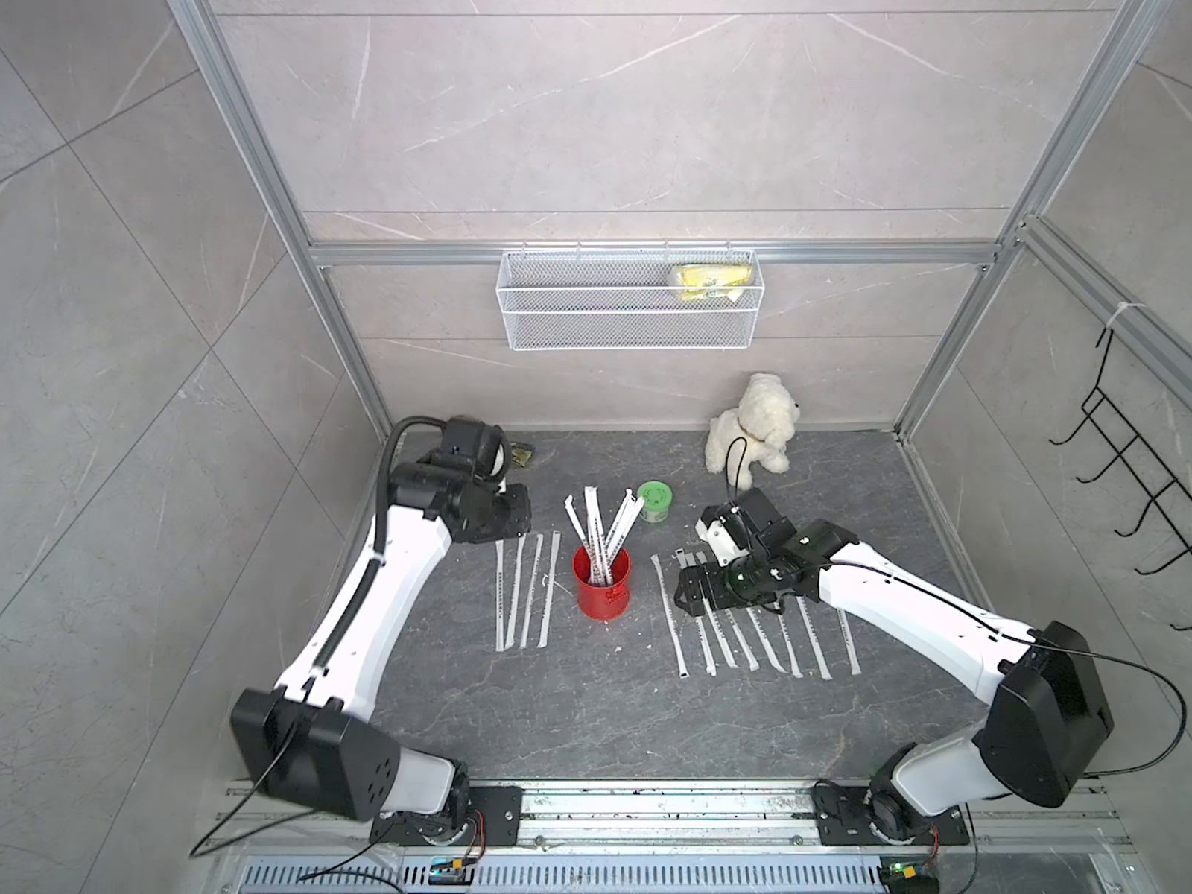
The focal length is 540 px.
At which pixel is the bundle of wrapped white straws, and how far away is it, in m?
(600, 544), 0.896 m
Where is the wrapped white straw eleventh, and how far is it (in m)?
(522, 539), 1.039 m
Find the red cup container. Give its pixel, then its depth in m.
(604, 603), 0.887 m
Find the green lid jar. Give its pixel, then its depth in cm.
(657, 497), 105.0 cm
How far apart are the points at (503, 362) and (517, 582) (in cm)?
45.8
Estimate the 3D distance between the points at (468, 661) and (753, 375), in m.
0.743
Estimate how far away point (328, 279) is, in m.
0.980
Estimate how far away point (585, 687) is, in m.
0.866
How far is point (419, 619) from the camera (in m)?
0.946
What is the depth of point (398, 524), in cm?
50.5
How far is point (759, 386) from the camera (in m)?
1.023
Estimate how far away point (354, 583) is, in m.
0.467
